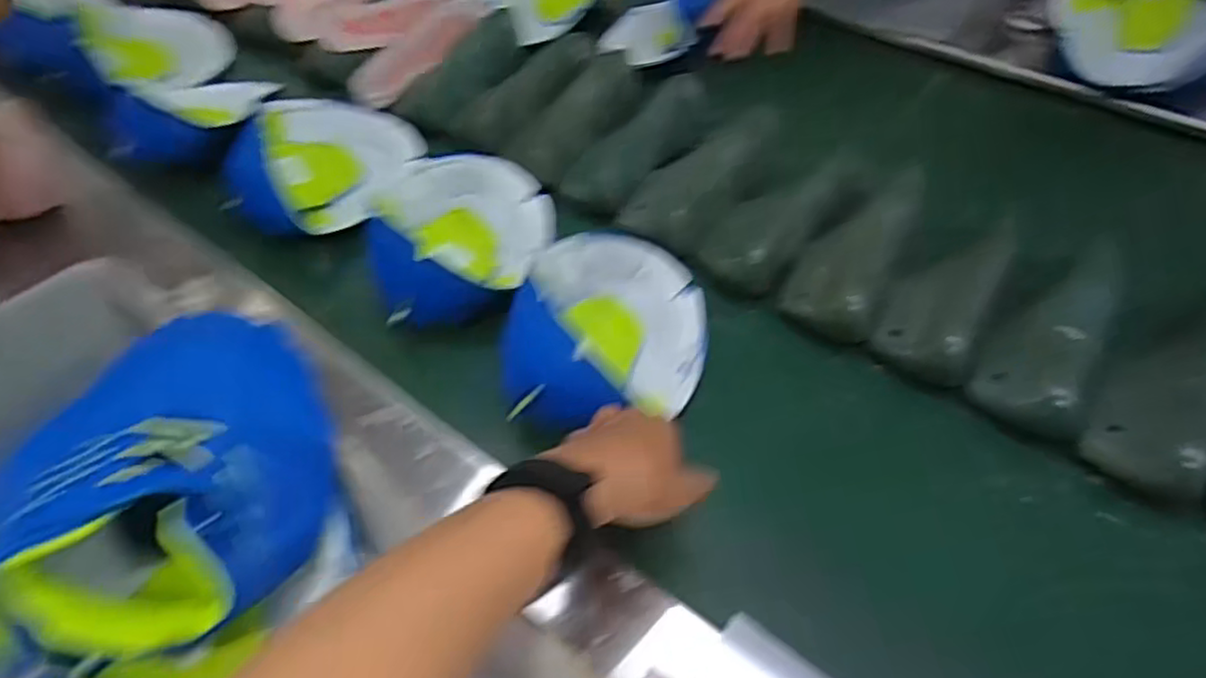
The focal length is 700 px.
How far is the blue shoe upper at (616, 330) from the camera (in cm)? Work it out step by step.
Endpoints: (501, 334), (708, 333)
Physical span ≈ 17.8 cm
Span in pixels = √((708 - 501)² + (334 - 333)²) = 207 px
Depth = focal length × physical span / span in pixels = 700 × 17.8 / 207 = 60.2 cm
